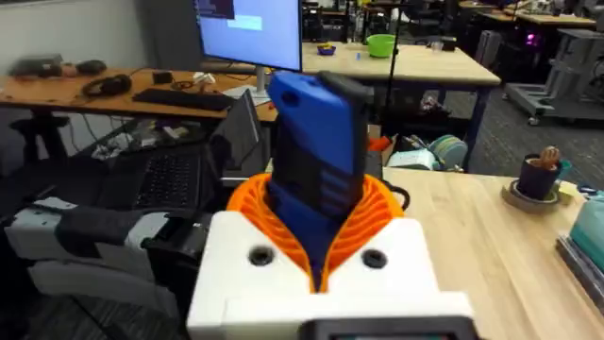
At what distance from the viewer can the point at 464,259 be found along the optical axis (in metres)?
0.65

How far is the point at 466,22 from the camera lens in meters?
5.07

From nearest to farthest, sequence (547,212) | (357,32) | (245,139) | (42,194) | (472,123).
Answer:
1. (42,194)
2. (245,139)
3. (547,212)
4. (472,123)
5. (357,32)

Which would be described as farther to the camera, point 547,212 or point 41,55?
point 41,55

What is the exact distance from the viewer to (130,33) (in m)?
2.71

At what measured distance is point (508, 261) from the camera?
65.1cm

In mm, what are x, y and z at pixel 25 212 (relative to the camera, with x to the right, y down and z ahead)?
(-326, 56, 399)

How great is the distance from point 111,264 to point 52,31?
2209mm

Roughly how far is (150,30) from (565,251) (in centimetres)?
317.7

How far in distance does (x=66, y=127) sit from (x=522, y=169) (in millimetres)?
2432

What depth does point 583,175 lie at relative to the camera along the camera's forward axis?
2.79m

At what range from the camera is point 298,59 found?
1484mm

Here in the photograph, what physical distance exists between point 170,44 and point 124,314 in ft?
7.17

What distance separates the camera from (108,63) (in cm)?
246.0

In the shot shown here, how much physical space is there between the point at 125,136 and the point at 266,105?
155.5 cm

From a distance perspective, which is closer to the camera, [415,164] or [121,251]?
[121,251]

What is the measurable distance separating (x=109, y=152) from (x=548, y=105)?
4257mm

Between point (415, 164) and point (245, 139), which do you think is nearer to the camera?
point (245, 139)

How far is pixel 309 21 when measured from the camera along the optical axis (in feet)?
8.92

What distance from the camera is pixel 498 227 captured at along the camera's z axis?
2.423 feet

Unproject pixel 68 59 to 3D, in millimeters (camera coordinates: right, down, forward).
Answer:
(-1449, -640, 2098)

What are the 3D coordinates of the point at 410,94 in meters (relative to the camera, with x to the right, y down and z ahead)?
(0.788, -0.531, 2.618)

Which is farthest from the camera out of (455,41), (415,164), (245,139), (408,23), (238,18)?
(408,23)
